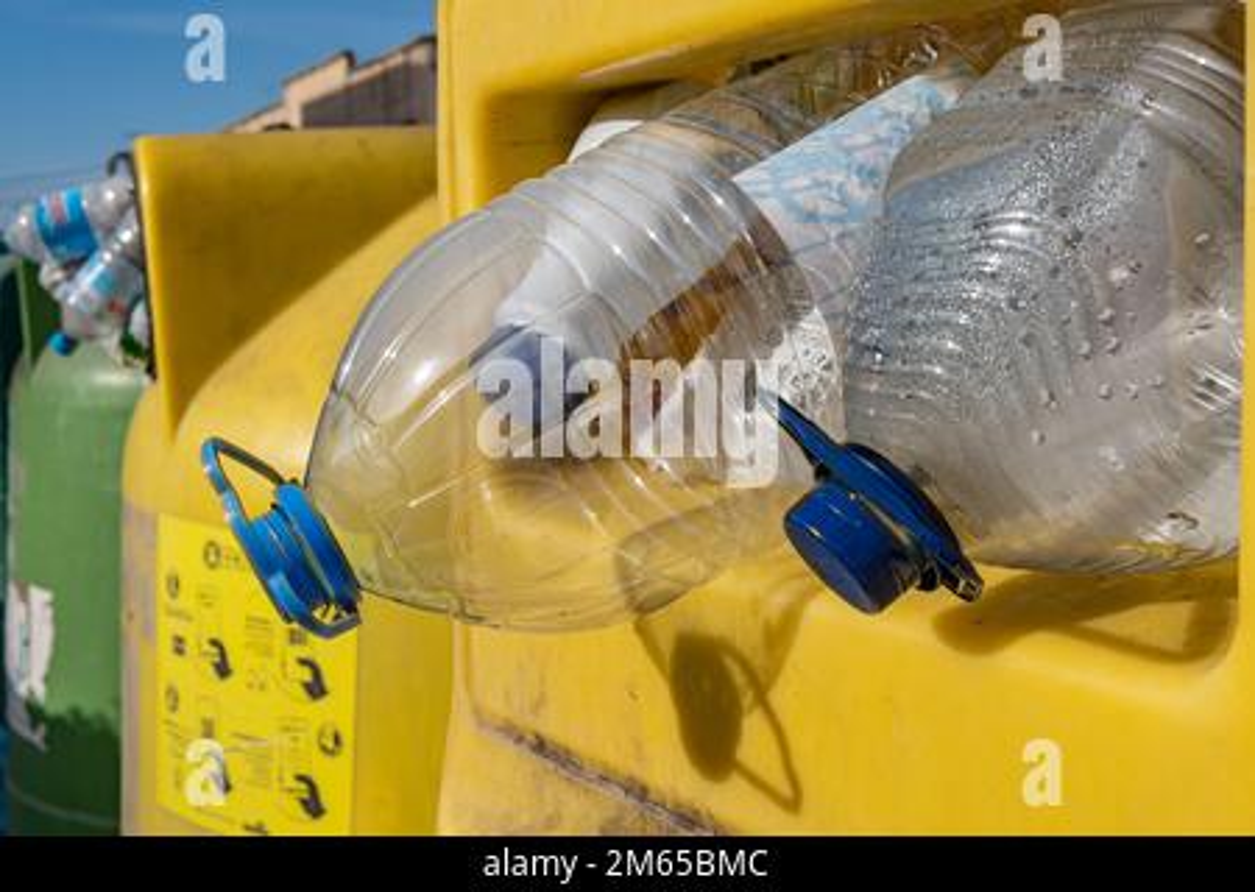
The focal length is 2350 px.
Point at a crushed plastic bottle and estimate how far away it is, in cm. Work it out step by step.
Pixel: (561, 341)
Endpoints: (288, 614), (1002, 45)
Apparent size = √((1002 − 288)² + (614 − 45)²) = 913 px
Physical size ≈ 27.0 cm
Distance = focal length × physical size ÷ apparent size = 2350 × 27.0 ÷ 913 = 69.5 cm
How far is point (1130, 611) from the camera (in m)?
0.611
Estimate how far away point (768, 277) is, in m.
0.685
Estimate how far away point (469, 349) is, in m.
0.685
